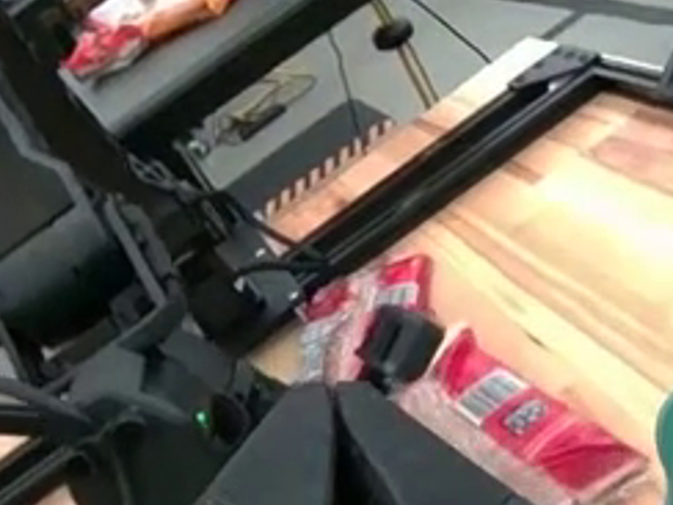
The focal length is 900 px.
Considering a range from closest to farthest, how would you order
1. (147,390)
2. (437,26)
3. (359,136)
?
(147,390) → (359,136) → (437,26)

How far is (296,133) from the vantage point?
11.135 feet

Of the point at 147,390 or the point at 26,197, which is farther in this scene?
the point at 26,197

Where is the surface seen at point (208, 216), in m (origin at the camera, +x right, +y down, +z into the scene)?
(-0.104, -0.028, 0.703)

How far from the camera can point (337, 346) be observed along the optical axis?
0.666 m

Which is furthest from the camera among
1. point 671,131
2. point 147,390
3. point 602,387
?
point 671,131

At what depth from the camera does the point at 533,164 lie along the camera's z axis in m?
0.737

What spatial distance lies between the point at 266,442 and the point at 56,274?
1.088 feet

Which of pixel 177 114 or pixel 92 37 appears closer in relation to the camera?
pixel 177 114

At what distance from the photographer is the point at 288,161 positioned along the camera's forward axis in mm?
3263

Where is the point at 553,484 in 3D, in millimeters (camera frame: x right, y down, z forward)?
(108, 118, 462)

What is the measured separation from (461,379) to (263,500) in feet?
1.634

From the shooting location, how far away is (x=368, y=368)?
46.1cm

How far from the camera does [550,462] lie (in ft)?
1.545

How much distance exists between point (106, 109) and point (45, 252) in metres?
0.681

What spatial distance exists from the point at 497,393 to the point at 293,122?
10.007 feet

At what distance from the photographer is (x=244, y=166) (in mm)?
3408

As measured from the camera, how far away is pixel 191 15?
1.117 metres

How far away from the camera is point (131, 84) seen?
107.3cm

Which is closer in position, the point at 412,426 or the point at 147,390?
the point at 412,426

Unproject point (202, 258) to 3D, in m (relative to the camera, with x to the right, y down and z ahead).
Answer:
(-0.111, 0.004, 0.719)

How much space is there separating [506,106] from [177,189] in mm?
309

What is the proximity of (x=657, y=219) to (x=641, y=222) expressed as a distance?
10 millimetres
